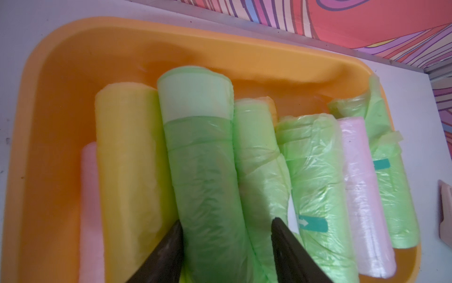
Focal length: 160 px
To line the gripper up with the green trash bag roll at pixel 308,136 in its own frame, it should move 6.5 cm to the right and 3.3 cm up.
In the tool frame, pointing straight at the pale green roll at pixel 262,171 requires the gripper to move up.
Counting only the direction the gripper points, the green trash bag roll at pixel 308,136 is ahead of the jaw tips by 5.1 cm.
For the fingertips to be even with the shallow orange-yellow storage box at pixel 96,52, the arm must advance 7.4 cm.
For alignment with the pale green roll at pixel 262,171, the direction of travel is right.
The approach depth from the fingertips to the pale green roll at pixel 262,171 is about 2.3 cm.
